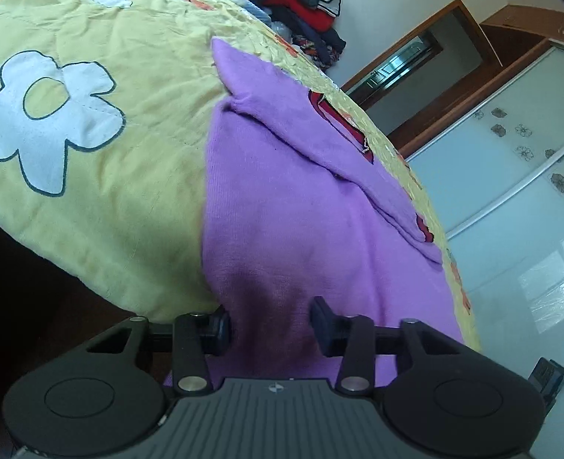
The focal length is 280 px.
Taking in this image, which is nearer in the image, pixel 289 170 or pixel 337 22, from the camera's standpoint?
pixel 289 170

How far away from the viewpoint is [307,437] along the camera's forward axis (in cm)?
4.2

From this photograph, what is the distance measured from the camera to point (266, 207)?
0.547 feet

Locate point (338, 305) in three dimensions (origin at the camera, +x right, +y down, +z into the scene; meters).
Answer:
(0.034, 0.046, 0.161)

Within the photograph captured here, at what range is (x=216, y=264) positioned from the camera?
0.124m

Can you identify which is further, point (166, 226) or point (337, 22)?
point (337, 22)

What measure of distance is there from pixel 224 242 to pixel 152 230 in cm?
3.5

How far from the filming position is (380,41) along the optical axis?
2.038 metres

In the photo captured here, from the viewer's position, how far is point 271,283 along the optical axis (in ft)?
0.445

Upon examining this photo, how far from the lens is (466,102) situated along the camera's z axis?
135.4 cm

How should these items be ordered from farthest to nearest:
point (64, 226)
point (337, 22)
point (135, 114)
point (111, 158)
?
point (337, 22) > point (135, 114) > point (111, 158) > point (64, 226)

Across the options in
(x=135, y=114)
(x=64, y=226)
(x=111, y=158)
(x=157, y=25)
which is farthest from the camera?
(x=157, y=25)

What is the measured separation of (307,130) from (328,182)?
0.075m

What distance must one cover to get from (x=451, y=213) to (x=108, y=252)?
1.340 meters

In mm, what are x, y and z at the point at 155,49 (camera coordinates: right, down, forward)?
(-110, -160, 188)

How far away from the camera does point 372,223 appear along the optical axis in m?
0.267

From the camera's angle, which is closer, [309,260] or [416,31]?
[309,260]

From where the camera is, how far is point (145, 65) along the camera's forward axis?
6.55 inches

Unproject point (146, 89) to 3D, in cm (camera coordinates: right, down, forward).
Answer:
(-9.1, -9.6, 15.4)

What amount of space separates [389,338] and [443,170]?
1.558m

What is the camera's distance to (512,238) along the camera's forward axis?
0.781 meters

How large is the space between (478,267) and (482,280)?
0.063 metres

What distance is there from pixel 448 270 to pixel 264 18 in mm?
1094
